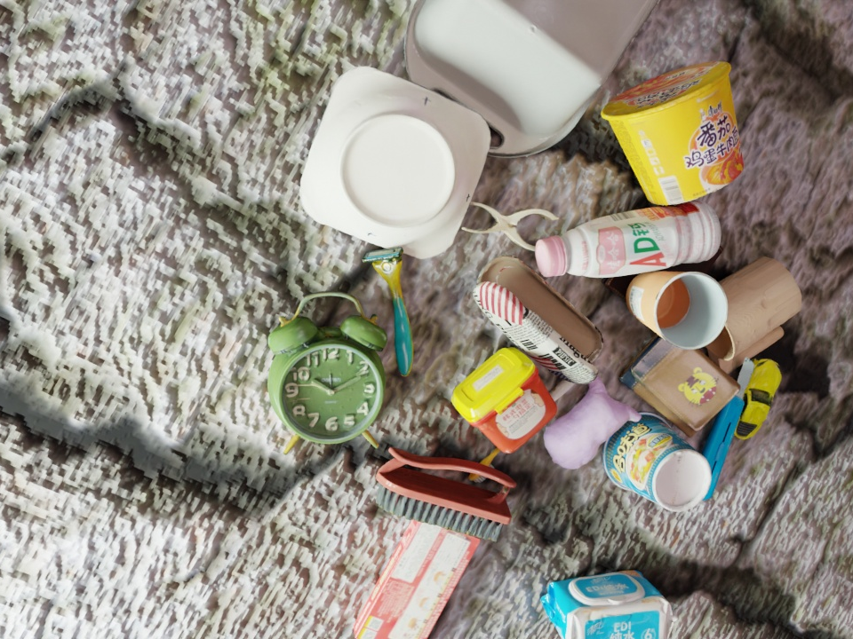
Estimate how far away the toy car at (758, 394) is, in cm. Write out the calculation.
Edges: (768, 358), (747, 439)
True size across the view ≈ 10.1 cm
Apparent size = √((768 - 747)² + (439 - 358)²) = 84 px
Focal length ≈ 820 px
Distance from the camera = focal length · true size / apparent size = 820 · 10.1 / 84 = 98.6 cm
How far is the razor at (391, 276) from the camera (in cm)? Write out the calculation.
Edges: (387, 249), (403, 376)
True size across the view ≈ 13.1 cm
Apparent size = √((403 - 387)² + (376 - 249)²) = 128 px
Distance from the camera = focal length · true size / apparent size = 820 · 13.1 / 128 = 83.9 cm
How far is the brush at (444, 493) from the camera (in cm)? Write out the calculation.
Edges: (376, 475), (510, 512)
True size across the view ≈ 14.7 cm
Apparent size = √((510 - 376)² + (512 - 475)²) = 139 px
Distance from the camera = focal length · true size / apparent size = 820 · 14.7 / 139 = 86.7 cm
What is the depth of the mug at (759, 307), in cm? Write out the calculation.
Edges: (706, 348), (798, 285)
True size across the view ≈ 13.1 cm
Apparent size = √((798 - 706)² + (348 - 285)²) = 112 px
Distance from the camera = focal length · true size / apparent size = 820 · 13.1 / 112 = 95.9 cm
